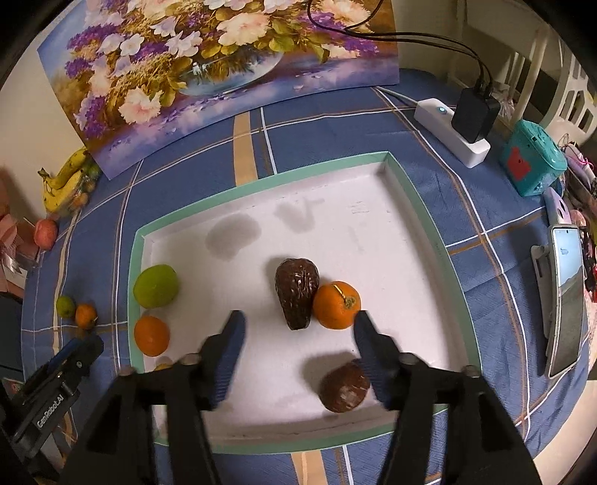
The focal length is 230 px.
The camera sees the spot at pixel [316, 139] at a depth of 26 centimeters.
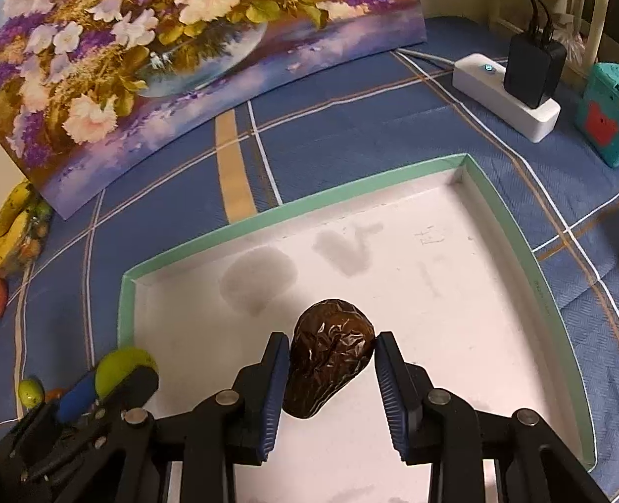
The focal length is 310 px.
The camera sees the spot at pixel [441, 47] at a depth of 30 centimeters.
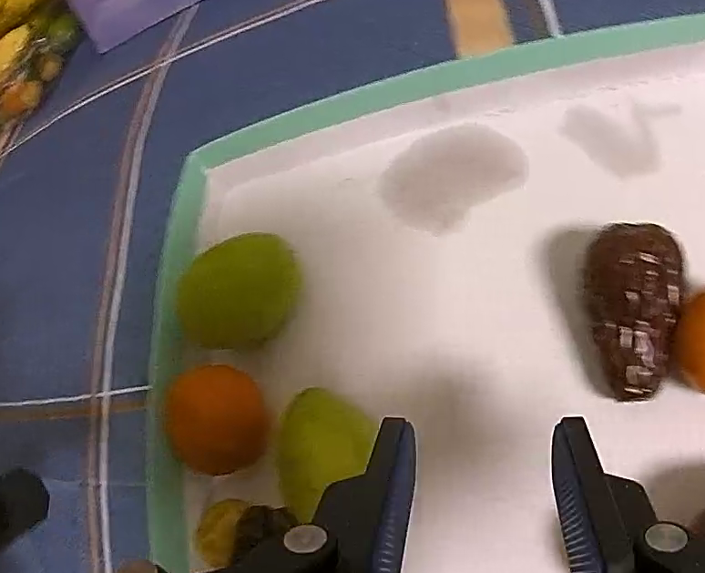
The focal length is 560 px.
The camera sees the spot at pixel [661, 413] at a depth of 15 centimeters.
